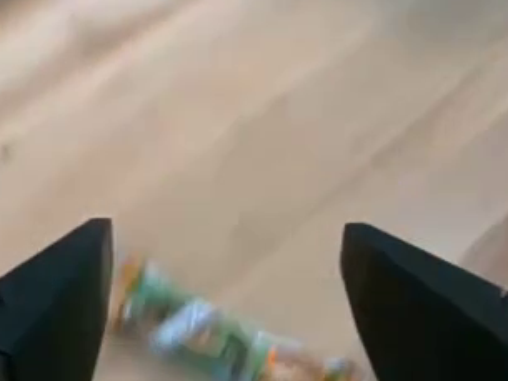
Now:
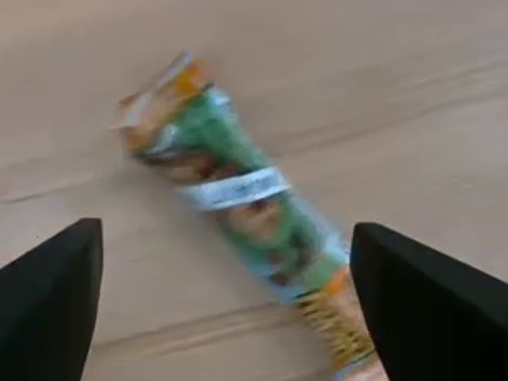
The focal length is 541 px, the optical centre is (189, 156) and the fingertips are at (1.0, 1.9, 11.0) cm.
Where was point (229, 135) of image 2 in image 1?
[166, 290]
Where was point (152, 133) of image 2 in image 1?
[119, 311]
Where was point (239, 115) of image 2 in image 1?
[170, 277]
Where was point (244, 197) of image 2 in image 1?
[190, 323]
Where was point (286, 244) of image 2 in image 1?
[228, 344]
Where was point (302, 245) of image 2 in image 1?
[239, 341]
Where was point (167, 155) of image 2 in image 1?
[132, 320]
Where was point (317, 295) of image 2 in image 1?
[262, 372]
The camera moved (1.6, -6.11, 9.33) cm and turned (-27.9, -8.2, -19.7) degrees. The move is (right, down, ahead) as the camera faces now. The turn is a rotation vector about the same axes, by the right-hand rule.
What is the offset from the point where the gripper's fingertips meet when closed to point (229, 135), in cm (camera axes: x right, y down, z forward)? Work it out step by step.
Match in image 1: (166, 290)
Lens distortion: small
With the camera's turn undone = (166, 290) rotated by (27.9, 8.2, 19.7) degrees = (246, 24)
Shift in y = 24 - 135 = -111 px
Pixels from centre = 24 - 156 = -132 px
Depth = (focal length * move down - pixels from centre * move ahead) / shift = (541 * (-6.11) - (-132) * 9.33) / (-111) = (-3305.51 - (-1231.56)) / (-111) = -2073.95 / (-111) = 18.7 cm
Right of the camera = (x - centre x) * depth / focal length = (229 - 189) * 18.7 / 541 = 1.4 cm
Down from the camera = (y - centre y) * depth / focal length = (135 - 156) * 18.7 / 541 = -0.7 cm
From the fingertips = (right, down, depth) - fingertips = (1.4, -0.7, 18.7) - (1.0, 1.9, 11.0) = (0.4, -2.6, 7.7) cm
If I closed now, would that point be between the fingertips? no
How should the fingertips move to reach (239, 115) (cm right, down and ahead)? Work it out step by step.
Match in image 1: (170, 277)
Lens distortion: small
With the camera's turn undone = (170, 277) rotated by (27.9, 8.2, 19.7) degrees = (254, 13)
Shift in y = 13 - 115 = -102 px
Pixels from centre = 13 - 156 = -143 px
Depth = (focal length * move down - pixels from centre * move ahead) / shift = (541 * (-6.11) - (-143) * 9.33) / (-102) = (-3305.51 - (-1334.19)) / (-102) = -1971.32 / (-102) = 19.3 cm
Right of the camera = (x - centre x) * depth / focal length = (239 - 189) * 19.3 / 541 = 1.8 cm
Down from the camera = (y - centre y) * depth / focal length = (115 - 156) * 19.3 / 541 = -1.5 cm
From the fingertips = (right, down, depth) - fingertips = (1.8, -1.5, 19.3) - (1.0, 1.9, 11.0) = (0.8, -3.4, 8.3) cm
If I closed now, would that point be between the fingertips? no
